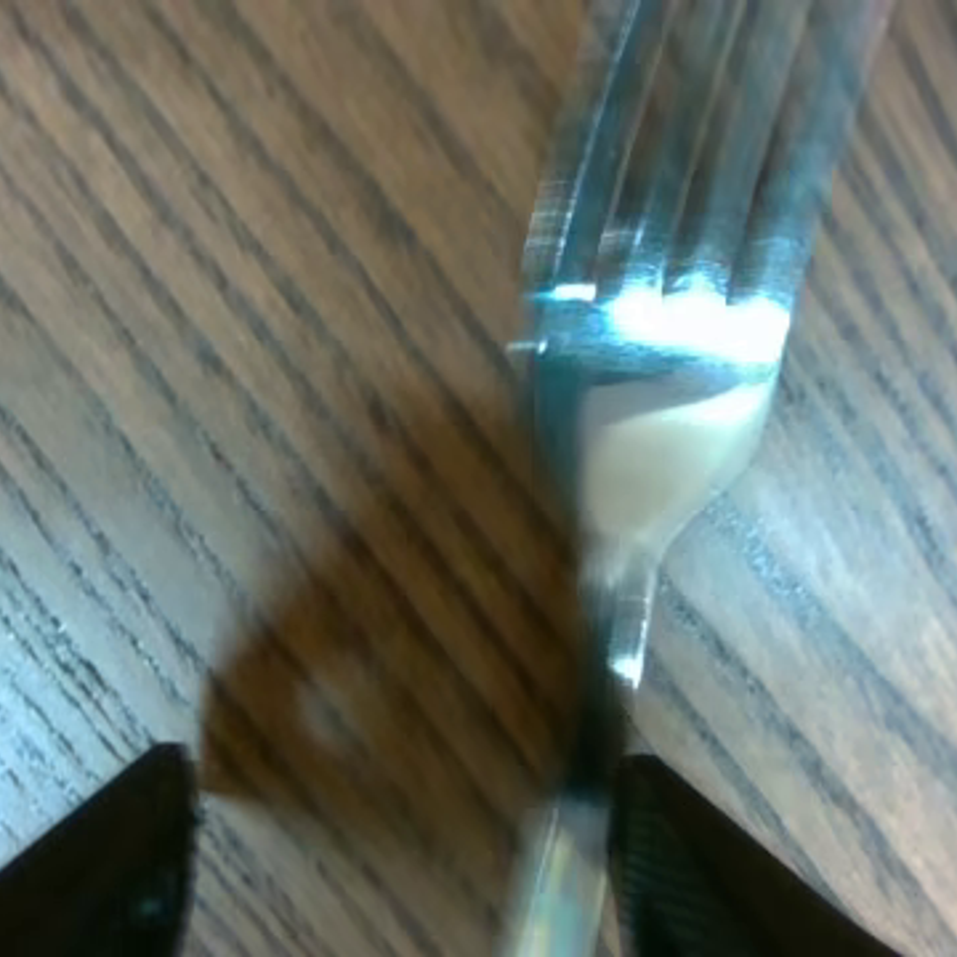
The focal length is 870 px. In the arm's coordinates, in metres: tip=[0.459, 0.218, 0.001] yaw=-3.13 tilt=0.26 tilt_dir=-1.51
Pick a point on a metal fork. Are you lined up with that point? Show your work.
Metal fork: pixel (716, 91)
Spot straight below the gripper: (403, 761)
Offset right in the image ≈ 0.031 m
Offset up in the image ≈ 0.073 m
Image right, in the arm's axes = (cos(yaw), sin(yaw)) = (cos(-3.13), sin(-3.13)) = (-1.000, -0.012)
Image up, in the arm's axes = (-sin(yaw), cos(yaw)) = (0.012, -1.000)
Move = offset right × image right + offset up × image up = 0.031 × (-1.000, -0.012) + 0.073 × (0.012, -1.000) = (-0.030, -0.073) m
New position = tip + move = (0.459, 0.218) + (-0.030, -0.073) = (0.429, 0.145) m
Distance to move = √((-0.030)² + (-0.073)²) = 0.079 m
Lined up (within 0.02 m)? 0.079 ≥ 0.02, so no
